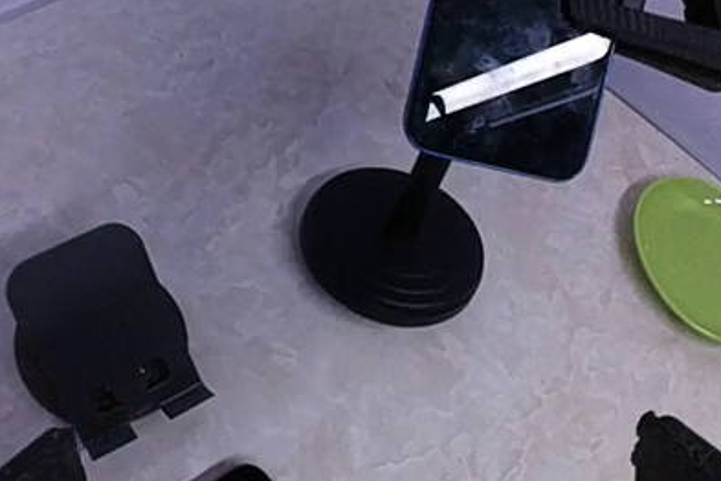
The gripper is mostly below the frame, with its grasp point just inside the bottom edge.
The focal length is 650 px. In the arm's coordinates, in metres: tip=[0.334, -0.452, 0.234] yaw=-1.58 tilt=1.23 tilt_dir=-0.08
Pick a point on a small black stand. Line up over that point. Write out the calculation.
Small black stand: pixel (105, 340)
Spot straight below the gripper: below the image
Offset right in the image ≈ -0.080 m
Offset up in the image ≈ 0.098 m
Image right, in the arm's axes = (cos(yaw), sin(yaw)) = (cos(-1.58), sin(-1.58)) = (-0.009, -1.000)
Image up, in the arm's axes = (-sin(yaw), cos(yaw)) = (1.000, -0.009)
Move = offset right × image right + offset up × image up = -0.080 × (-0.009, -1.000) + 0.098 × (1.000, -0.009) = (0.099, 0.079) m
New position = tip + move = (0.334, -0.452) + (0.099, 0.079) = (0.433, -0.373) m
Distance to move = √(0.099² + 0.079²) = 0.127 m
Lined up to begin with (within 0.02 m)? 0.127 ≥ 0.02, so no
